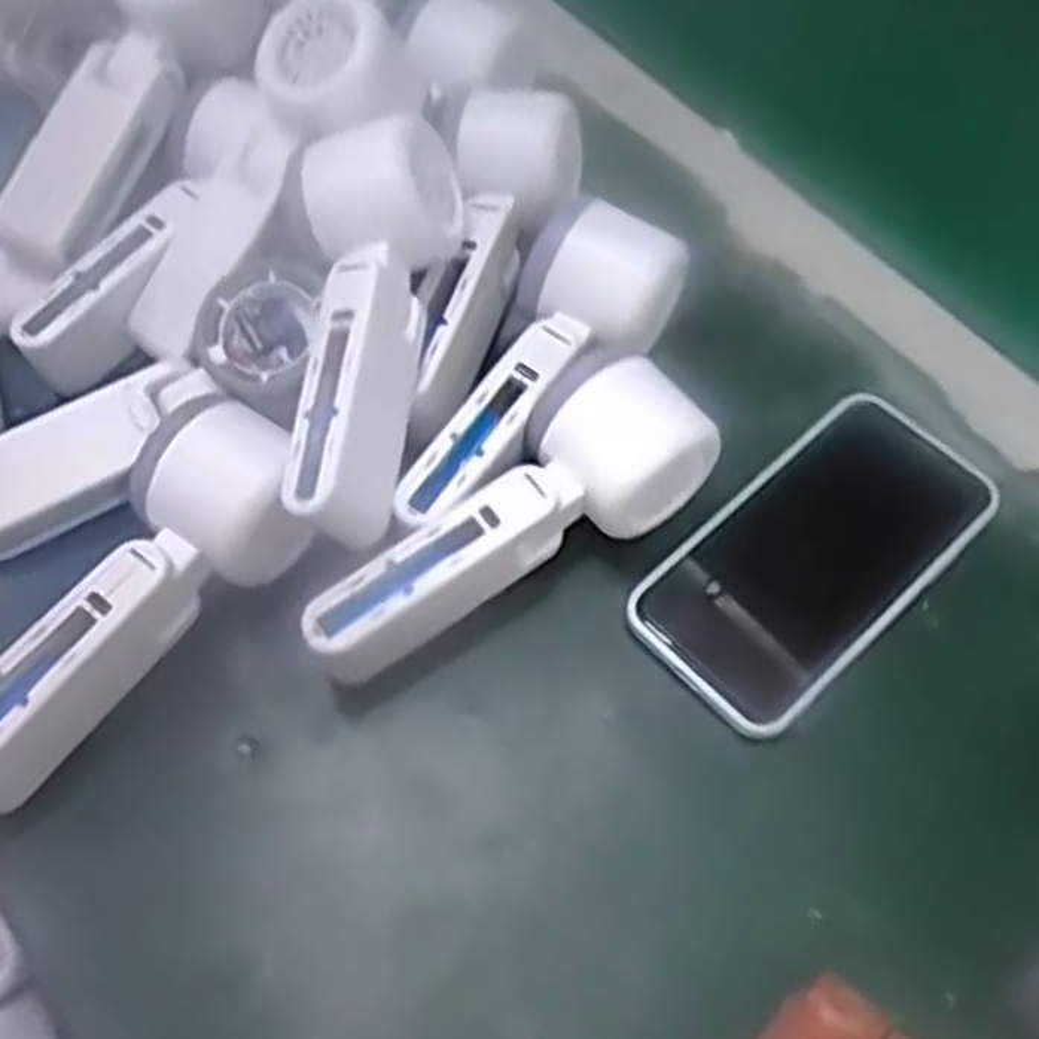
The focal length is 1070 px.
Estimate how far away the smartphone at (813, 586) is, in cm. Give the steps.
Opposite edges: (937, 439), (688, 688)
Physical span across the view ≈ 13.3 cm
Span in pixels = √((937 − 688)² + (688 − 439)²) = 352 px
Distance = focal length × physical span / span in pixels = 1070 × 13.3 / 352 = 40.4 cm
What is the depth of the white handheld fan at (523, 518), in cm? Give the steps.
Opposite edges: (338, 683), (690, 399)
Physical span across the view ≈ 16.4 cm
Span in pixels = √((690 − 338)² + (683 − 399)²) = 452 px
Distance = focal length × physical span / span in pixels = 1070 × 16.4 / 452 = 38.8 cm
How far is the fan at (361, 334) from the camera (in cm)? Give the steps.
Opposite edges: (387, 117), (361, 550)
Physical span across the view ≈ 16.2 cm
Span in pixels = √((387 − 361)² + (550 − 117)²) = 434 px
Distance = focal length × physical span / span in pixels = 1070 × 16.2 / 434 = 39.9 cm
